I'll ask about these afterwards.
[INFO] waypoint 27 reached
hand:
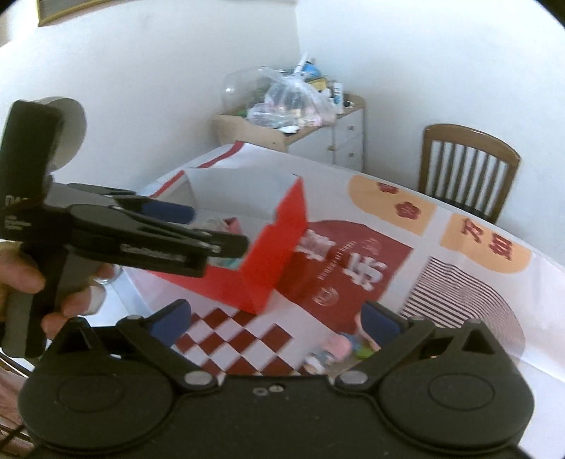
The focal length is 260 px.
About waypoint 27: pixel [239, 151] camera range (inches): 32
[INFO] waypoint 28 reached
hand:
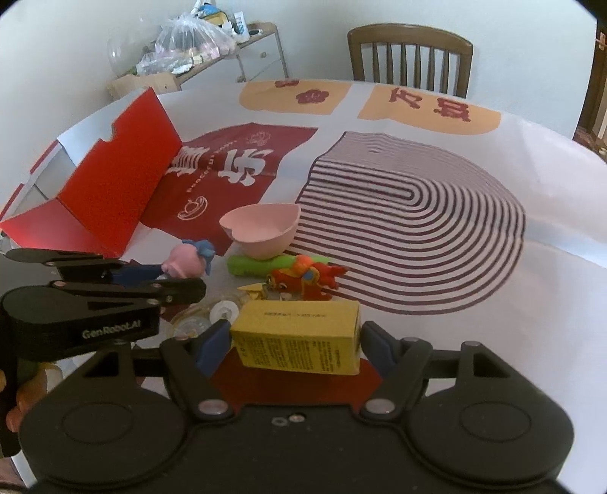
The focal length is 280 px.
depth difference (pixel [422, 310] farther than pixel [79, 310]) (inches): 3
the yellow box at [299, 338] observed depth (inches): 5
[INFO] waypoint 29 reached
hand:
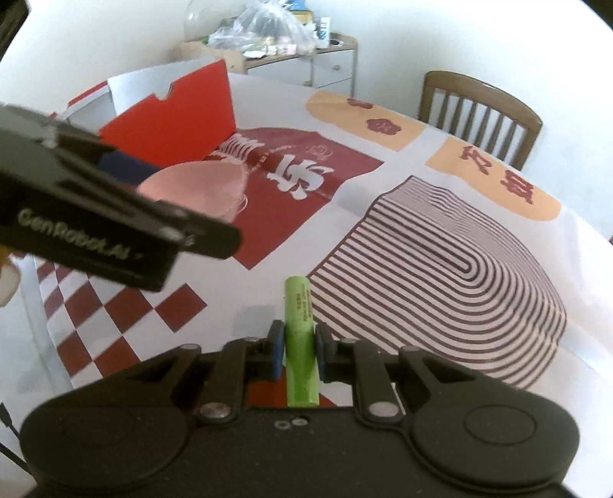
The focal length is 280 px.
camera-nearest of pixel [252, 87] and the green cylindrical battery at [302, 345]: green cylindrical battery at [302, 345]
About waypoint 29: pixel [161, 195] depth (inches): 6
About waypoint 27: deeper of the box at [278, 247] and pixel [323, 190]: pixel [323, 190]
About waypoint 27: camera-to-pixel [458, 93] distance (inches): 29
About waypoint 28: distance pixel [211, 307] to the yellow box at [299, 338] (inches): 4
